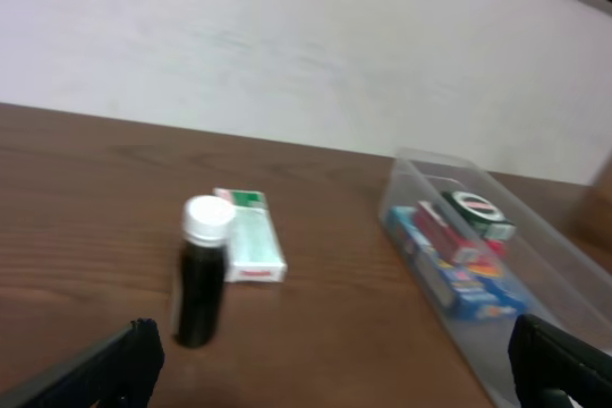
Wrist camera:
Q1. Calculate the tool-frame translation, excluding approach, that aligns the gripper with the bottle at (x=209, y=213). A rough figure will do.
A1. It's 0.07 meters left and 0.03 meters down in the gripper's frame.

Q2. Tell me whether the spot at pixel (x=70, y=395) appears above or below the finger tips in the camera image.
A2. The spot at pixel (x=70, y=395) appears below the finger tips in the camera image.

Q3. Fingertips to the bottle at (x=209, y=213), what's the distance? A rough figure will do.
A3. Around 0.15 meters to the bottle.

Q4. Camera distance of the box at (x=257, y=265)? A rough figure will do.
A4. Maybe 0.33 meters.

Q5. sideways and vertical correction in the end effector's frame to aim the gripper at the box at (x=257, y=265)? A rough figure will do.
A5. The alignment correction needed for the box at (x=257, y=265) in gripper coordinates is 0.06 meters left and 0.12 meters down.

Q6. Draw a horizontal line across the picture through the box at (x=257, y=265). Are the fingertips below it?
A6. Yes.

